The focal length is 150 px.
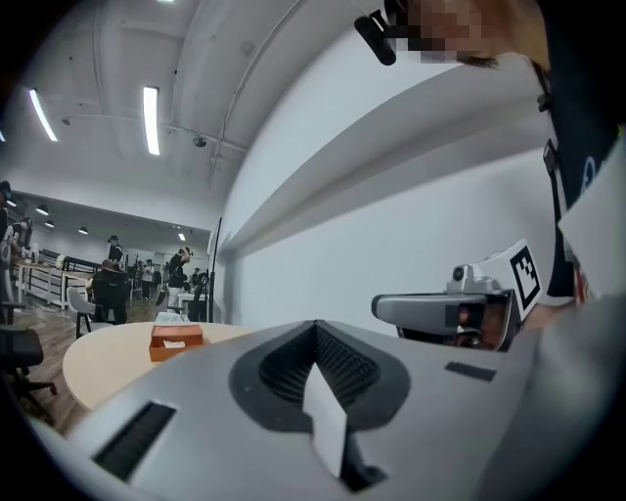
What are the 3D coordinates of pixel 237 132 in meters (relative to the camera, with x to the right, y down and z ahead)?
(-1.111, -1.723, 1.694)

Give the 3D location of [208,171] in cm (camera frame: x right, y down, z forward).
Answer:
(-222.9, -167.3, 256.9)

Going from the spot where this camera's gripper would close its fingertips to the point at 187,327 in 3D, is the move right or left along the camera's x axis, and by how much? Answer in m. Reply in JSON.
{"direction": "left", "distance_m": 0.681}

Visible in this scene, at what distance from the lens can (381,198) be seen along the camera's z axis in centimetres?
42.9

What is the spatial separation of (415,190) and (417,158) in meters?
0.109

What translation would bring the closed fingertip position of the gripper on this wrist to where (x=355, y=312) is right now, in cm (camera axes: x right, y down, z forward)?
(13.0, 15.0, 33.5)

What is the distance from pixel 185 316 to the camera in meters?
1.320

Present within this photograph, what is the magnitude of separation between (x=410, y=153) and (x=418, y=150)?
26 millimetres

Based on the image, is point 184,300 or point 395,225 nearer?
point 395,225

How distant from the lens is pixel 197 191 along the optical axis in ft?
9.122

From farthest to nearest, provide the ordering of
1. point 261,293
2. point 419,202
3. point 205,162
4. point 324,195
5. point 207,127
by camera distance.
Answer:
1. point 205,162
2. point 207,127
3. point 261,293
4. point 324,195
5. point 419,202

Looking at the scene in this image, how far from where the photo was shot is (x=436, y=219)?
30.5 cm

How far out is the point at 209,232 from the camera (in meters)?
2.980

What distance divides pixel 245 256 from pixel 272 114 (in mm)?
1564

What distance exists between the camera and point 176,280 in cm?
206.4

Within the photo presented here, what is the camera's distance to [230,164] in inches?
87.69

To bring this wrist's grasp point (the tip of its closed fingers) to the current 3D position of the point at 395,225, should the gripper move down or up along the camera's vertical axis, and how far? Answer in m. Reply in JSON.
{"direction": "up", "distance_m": 0.122}

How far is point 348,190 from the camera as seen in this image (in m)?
0.533

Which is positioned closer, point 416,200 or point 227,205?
point 416,200

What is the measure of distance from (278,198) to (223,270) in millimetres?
2398

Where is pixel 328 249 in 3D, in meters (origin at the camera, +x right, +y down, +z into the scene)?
(0.060, -0.002, 0.576)

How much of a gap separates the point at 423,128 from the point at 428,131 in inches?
1.03

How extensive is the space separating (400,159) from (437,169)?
124mm

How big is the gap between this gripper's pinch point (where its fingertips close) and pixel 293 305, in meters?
0.634

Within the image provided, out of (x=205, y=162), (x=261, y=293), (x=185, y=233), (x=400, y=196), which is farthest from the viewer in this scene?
(x=185, y=233)

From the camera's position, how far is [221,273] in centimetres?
261.3

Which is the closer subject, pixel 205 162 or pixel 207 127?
pixel 207 127
